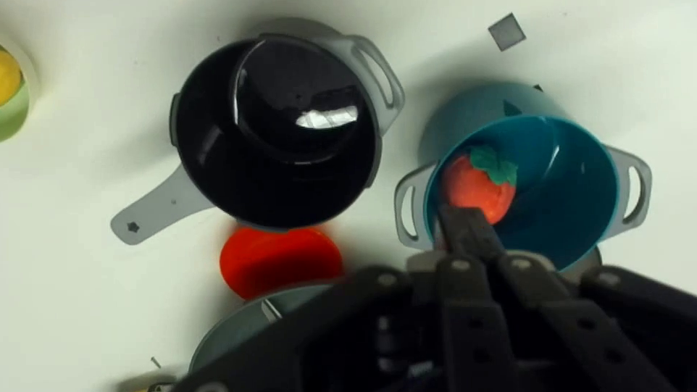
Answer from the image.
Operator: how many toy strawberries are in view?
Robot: one
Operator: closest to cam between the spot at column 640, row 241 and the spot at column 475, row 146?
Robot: spot at column 475, row 146
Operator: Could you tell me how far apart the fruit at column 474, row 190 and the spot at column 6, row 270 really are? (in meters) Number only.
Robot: 0.386
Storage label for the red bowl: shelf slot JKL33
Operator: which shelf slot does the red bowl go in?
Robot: The red bowl goes in shelf slot JKL33.
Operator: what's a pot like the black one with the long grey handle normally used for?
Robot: It's normally used for cooking food on a stove.
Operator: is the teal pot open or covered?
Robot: open
